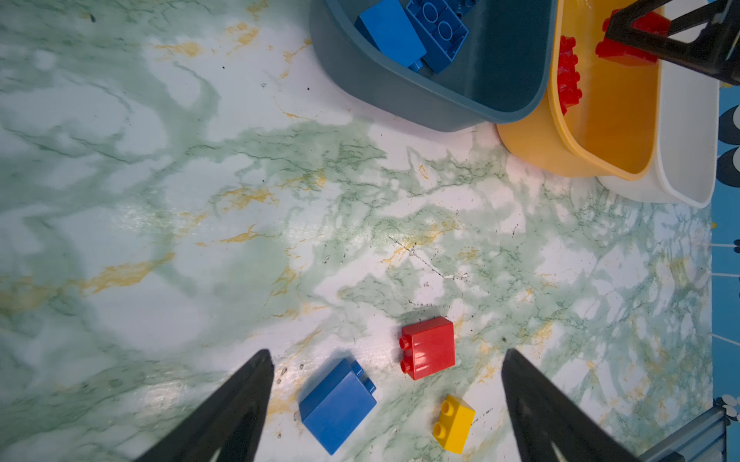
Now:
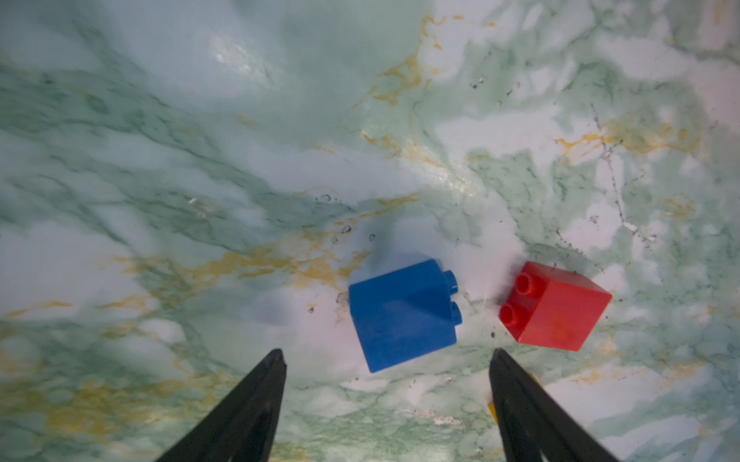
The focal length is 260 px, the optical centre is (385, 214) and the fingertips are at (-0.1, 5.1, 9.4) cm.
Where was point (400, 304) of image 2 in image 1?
[331, 397]
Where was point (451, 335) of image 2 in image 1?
[371, 400]
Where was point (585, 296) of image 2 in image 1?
[442, 328]
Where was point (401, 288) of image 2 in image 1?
[328, 388]
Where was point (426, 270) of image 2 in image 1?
[342, 367]
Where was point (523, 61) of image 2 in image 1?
[344, 239]
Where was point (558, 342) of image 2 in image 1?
[442, 365]
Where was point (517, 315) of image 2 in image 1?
[407, 363]
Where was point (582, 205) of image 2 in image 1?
[415, 281]
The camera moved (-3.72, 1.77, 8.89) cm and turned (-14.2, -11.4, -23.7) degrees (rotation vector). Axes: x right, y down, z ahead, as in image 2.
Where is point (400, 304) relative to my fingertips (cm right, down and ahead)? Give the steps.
Match in image 1: (331, 397)
Lens distortion: small
Corrected for the turn = (331, 397) rotated by (14.2, 11.4, 23.7) degrees = (339, 289)
Shift in x = 339 - 400 = -61 px
Pixels from centre = 339 - 385 = -46 px
Depth = (focal length * move right - pixels from centre * move ahead) / shift = (260 * (-3.72) - (-46) * 8.89) / (-61) = (-967.2 - (-408.94)) / (-61) = -558.26 / (-61) = 9.2 cm
Right of the camera ≈ 0.5 cm
Down from the camera ≈ 3.0 cm
Offset = (right, down, depth) - fingertips = (0.5, 3.0, 9.2) - (-0.1, 5.1, 9.4) = (0.6, -2.1, -0.2) cm
Between the fingers? no
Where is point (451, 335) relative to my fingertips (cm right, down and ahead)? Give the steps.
Match in image 1: (371, 400)
Lens distortion: small
Corrected for the turn = (371, 400) rotated by (14.2, 11.4, 23.7) degrees = (368, 307)
Shift in x = 368 - 451 = -83 px
Pixels from centre = 368 - 385 = -17 px
Depth = (focal length * move right - pixels from centre * move ahead) / shift = (260 * (-3.72) - (-17) * 8.89) / (-83) = (-967.2 - (-151.13)) / (-83) = -816.07 / (-83) = 9.8 cm
Right of the camera ≈ 2.5 cm
Down from the camera ≈ 4.3 cm
Offset = (right, down, depth) - fingertips = (2.5, 4.3, 9.8) - (-0.1, 5.1, 9.4) = (2.6, -0.8, 0.4) cm
Between the fingers? maybe
